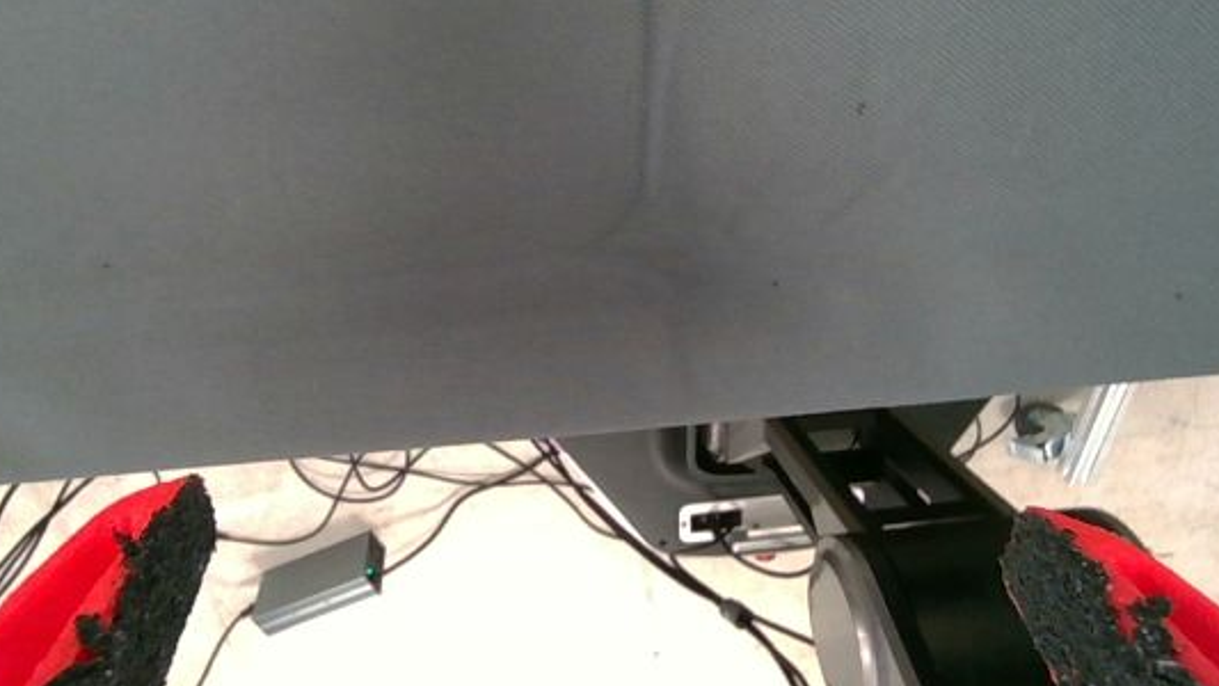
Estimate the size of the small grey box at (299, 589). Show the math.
Actual span: about 21.9 cm
Edge pixels: (254, 607), (382, 558)
Span in the image = sqrt((382 - 254)^2 + (607 - 558)^2) = 137 px
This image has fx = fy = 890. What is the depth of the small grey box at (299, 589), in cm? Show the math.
Distance = focal length * actual span / span in the image = 890 * 21.9 / 137 = 142.3 cm
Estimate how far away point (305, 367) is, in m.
0.22
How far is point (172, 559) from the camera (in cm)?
8.6
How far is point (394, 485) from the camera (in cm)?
136.6
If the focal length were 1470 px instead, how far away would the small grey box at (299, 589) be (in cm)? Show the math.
Distance = focal length * actual span / span in the image = 1470 * 21.9 / 137 = 235.0 cm
